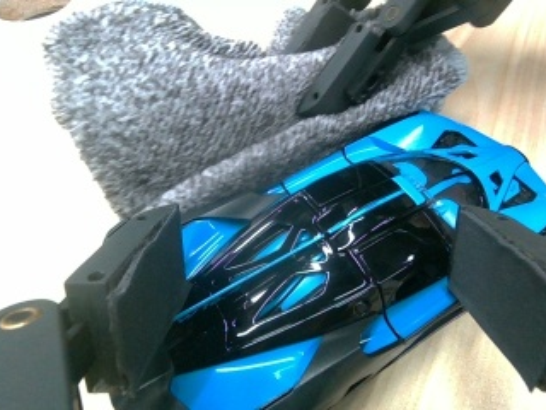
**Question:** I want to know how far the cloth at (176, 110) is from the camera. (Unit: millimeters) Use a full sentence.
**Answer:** The camera depth at the cloth at (176, 110) is 118 mm.

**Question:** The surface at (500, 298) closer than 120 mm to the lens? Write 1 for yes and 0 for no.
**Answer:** 1

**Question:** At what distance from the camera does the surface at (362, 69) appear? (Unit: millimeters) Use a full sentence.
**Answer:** The z-distance from the camera to the surface at (362, 69) is 130 mm.

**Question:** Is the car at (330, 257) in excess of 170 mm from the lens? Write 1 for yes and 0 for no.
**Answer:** 0

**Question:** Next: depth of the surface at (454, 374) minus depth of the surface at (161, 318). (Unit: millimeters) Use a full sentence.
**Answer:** The front-to-back separation from the surface at (161, 318) back to the surface at (454, 374) is 34 mm.

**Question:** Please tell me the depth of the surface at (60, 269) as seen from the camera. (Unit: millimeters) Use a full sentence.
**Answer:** The z-distance from the camera to the surface at (60, 269) is 133 mm.

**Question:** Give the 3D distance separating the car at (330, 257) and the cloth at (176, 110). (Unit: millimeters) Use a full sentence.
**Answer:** The car at (330, 257) and the cloth at (176, 110) sit about 67 mm from each other.

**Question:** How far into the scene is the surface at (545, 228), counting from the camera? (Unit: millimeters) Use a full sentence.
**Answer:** The surface at (545, 228) sits 101 mm from the camera.

